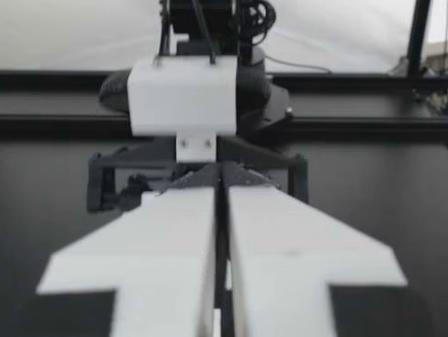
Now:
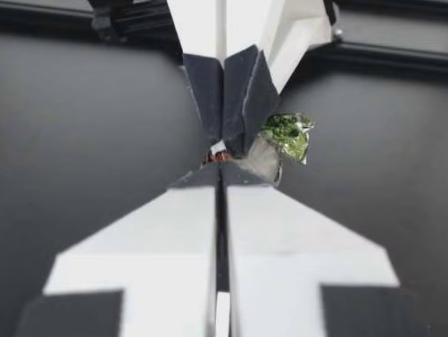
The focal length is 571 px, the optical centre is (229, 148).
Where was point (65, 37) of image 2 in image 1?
[67, 138]
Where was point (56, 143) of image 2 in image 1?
[70, 219]
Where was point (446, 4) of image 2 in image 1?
[377, 79]
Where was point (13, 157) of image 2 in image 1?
[38, 232]
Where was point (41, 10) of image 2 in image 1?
[46, 118]
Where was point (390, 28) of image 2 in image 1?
[333, 103]
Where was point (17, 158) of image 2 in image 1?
[41, 233]
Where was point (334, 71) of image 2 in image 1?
[289, 141]
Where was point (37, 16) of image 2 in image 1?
[43, 124]
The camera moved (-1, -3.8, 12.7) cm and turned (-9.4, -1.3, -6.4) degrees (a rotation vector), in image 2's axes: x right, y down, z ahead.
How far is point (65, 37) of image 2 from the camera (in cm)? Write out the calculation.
Same point in image 1: (67, 138)
Lens distortion: small
Without the rotation = (67, 138) rotated by (9.4, 1.3, 6.4) degrees = (85, 26)
Parallax in x = 85 - 65 = 20 px
Pixels from centre = 85 - 229 = -144 px
Depth = (focal length × move right - pixels from centre × move ahead) / parallax = (571 × (-1) - (-144) × 12.7) / 20 = (-571 - (-1828.8)) / 20 = 1257.8 / 20 = 62.9 cm
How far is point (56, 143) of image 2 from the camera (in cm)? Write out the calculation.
Same point in image 1: (70, 219)
Lens distortion: small
Without the rotation = (70, 219) rotated by (9.4, 1.3, 6.4) degrees = (83, 108)
Parallax in y = 108 - 143 = -35 px
Pixels from centre = 108 - 148 = -40 px
Depth = (focal length × move down - pixels from centre × move ahead) / parallax = (571 × (-3.8) - (-40) × 12.7) / (-35) = (-2169.8 - (-508)) / (-35) = -1661.8 / (-35) = 47.5 cm
